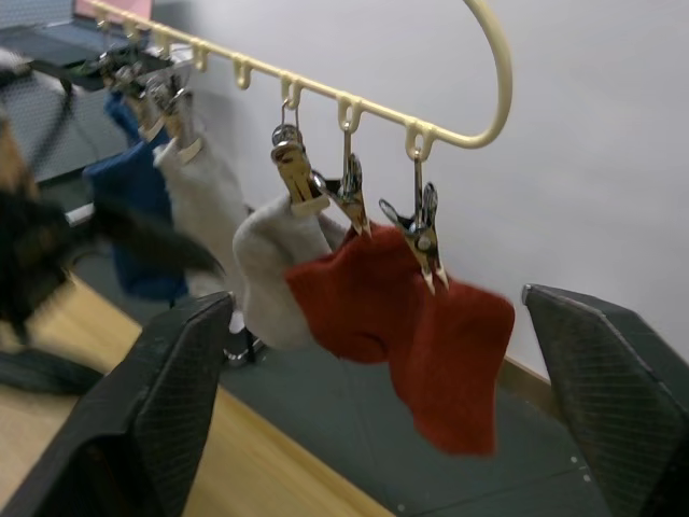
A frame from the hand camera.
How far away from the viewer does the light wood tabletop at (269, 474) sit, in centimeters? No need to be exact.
31 centimeters.

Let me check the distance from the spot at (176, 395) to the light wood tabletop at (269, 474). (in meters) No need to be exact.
0.28 meters

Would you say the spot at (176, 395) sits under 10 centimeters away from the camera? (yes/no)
Yes.

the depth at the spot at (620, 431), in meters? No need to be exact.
0.07 meters.

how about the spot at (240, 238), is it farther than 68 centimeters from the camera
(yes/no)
No.

